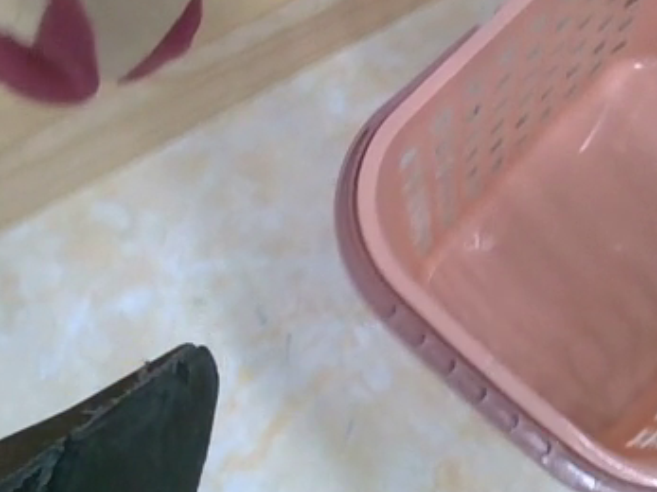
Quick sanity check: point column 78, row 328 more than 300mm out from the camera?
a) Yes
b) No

a

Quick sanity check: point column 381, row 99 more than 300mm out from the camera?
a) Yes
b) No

a

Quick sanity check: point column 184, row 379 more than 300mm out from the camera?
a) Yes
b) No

b

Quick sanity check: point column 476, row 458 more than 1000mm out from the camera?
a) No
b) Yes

a

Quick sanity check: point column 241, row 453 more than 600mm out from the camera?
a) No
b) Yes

a

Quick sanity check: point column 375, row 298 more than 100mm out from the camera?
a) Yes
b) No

a

